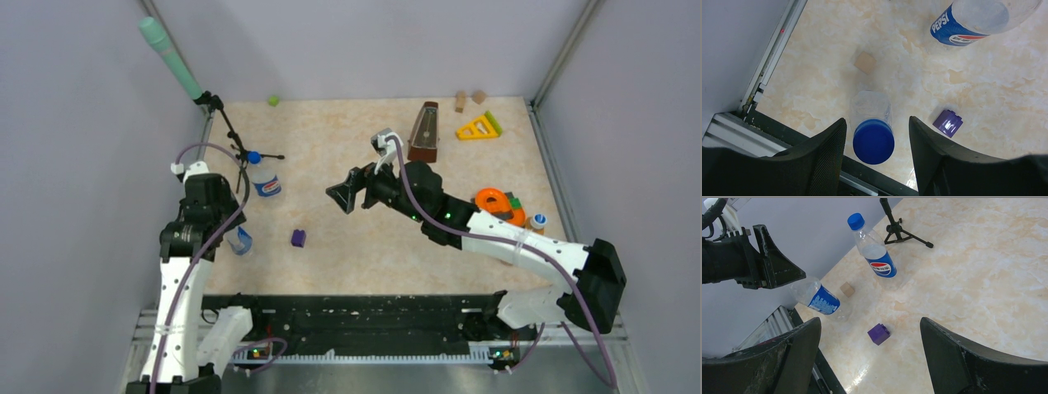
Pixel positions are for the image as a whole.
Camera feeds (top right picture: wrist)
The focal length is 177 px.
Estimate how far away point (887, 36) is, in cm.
34.1
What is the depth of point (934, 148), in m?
0.085
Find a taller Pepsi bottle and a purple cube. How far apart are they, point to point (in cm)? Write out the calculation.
Taller Pepsi bottle: pixel (963, 24), depth ≈ 20.1 cm
Purple cube: pixel (948, 123), depth ≈ 32.0 cm
Offset across the image ≈ 13.3 cm
Depth offset = 32.0 − 20.1 = 11.9 cm
Straight-line distance = √(offset across the image² + depth offset²) = √(13.3² + 11.9²) = 17.8 cm
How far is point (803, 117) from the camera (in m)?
0.349
